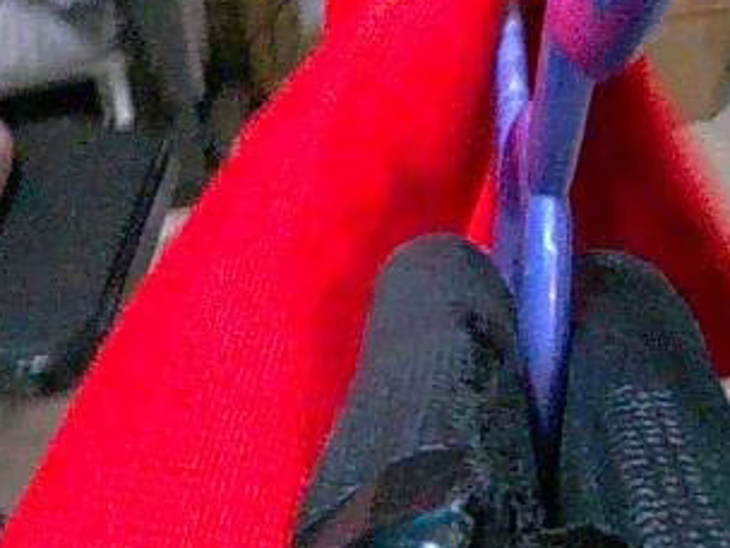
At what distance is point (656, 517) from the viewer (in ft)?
0.193

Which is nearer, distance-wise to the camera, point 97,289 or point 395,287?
point 395,287

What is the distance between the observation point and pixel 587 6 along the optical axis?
63 millimetres

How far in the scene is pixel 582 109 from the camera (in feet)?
0.244

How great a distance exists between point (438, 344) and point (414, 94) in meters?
0.063

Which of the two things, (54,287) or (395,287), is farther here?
(54,287)

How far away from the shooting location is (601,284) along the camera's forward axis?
82 mm

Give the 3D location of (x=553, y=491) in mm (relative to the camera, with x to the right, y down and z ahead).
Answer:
(14, 16, 71)

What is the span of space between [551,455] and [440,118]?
0.214 ft

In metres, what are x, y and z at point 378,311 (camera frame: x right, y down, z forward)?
(0.001, 0.003, 0.080)

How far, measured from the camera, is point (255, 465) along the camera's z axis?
4.27 inches

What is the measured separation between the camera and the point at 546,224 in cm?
8.1

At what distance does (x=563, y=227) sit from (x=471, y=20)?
53 millimetres

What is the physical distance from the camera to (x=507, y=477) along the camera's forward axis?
63 mm

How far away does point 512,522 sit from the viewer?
0.200ft

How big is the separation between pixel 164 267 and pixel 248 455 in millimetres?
29

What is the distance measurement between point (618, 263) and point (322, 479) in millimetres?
34

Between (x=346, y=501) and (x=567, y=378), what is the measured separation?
0.83 inches

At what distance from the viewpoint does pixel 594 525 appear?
0.201ft

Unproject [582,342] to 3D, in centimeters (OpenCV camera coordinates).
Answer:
(1.7, 0.5, 7.6)
